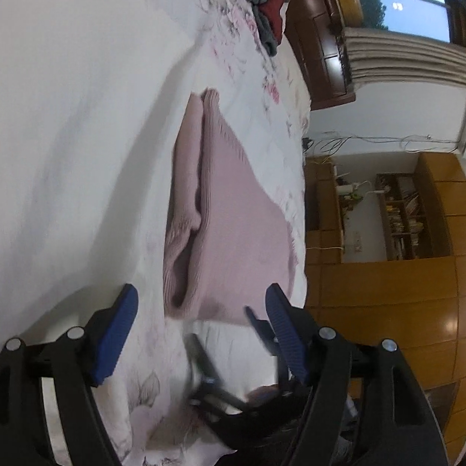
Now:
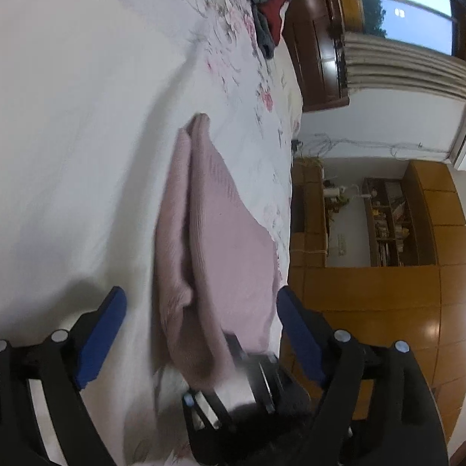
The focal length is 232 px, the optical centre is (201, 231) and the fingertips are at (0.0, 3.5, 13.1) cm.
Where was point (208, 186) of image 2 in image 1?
[219, 144]
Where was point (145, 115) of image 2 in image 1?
[160, 82]
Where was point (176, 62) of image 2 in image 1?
[185, 44]
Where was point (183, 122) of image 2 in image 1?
[195, 91]
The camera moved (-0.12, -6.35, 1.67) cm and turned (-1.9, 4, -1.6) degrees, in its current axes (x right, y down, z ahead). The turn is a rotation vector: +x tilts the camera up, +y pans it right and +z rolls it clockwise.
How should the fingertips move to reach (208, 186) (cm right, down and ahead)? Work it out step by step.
Match in image 1: (219, 144)
Lens distortion: too large to triangulate
Depth by eye: about 21.3 cm
Right of the camera = (x - centre x) * depth / focal length = (208 - 201) * 21.3 / 232 = 0.6 cm
Down from the camera = (y - centre y) * depth / focal length = (186 - 231) * 21.3 / 232 = -4.1 cm
From the fingertips = (right, down, depth) - fingertips = (0.6, -4.1, 21.3) - (0.0, 3.5, 13.1) = (0.6, -7.6, 8.2) cm
Between the fingers? no
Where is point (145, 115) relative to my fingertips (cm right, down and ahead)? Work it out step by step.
Match in image 1: (160, 82)
Lens distortion: too large to triangulate
Depth by eye: about 14.1 cm
Right of the camera: about -3.8 cm
Down from the camera: about -7.9 cm
From the fingertips = (right, down, depth) - fingertips = (-3.8, -7.9, 14.1) - (0.0, 3.5, 13.1) = (-3.8, -11.4, 1.0) cm
Between the fingers? no
